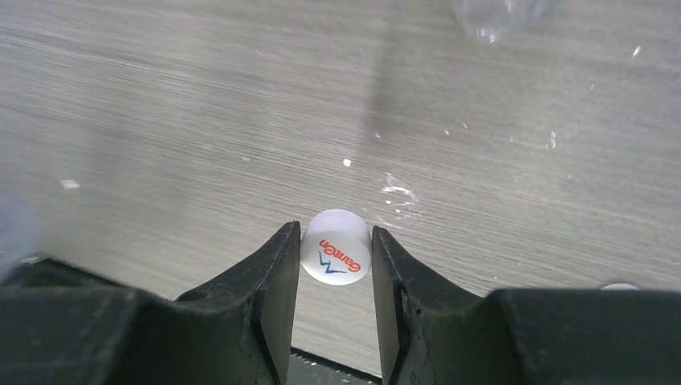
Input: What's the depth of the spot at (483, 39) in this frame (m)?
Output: 0.199 m.
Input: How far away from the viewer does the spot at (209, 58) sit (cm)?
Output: Around 24.7 cm.
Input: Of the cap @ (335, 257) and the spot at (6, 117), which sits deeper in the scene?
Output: The spot at (6, 117) is further.
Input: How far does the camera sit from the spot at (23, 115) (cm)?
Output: Around 31.4 cm.
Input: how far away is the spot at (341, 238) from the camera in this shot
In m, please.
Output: I'd say 0.141 m.
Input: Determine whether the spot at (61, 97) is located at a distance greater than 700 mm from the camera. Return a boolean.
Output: False
